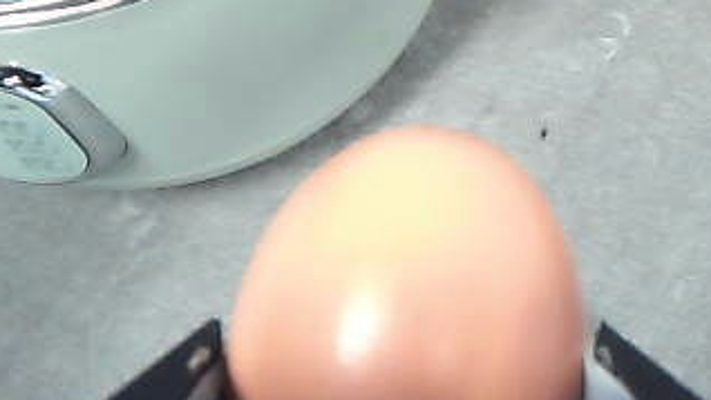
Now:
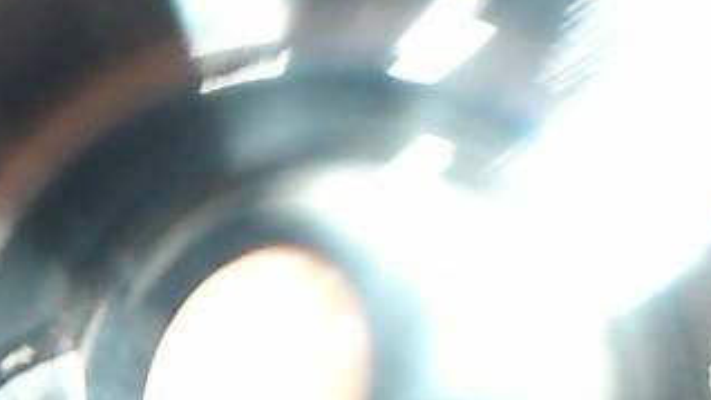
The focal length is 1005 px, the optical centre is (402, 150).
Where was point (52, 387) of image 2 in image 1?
on the gripper
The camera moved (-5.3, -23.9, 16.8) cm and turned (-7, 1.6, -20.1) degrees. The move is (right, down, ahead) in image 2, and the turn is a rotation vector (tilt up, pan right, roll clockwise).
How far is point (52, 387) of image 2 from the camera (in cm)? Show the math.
Match in image 1: it moves with the camera, so can't triangulate
Depth by eye ≈ 10.9 cm
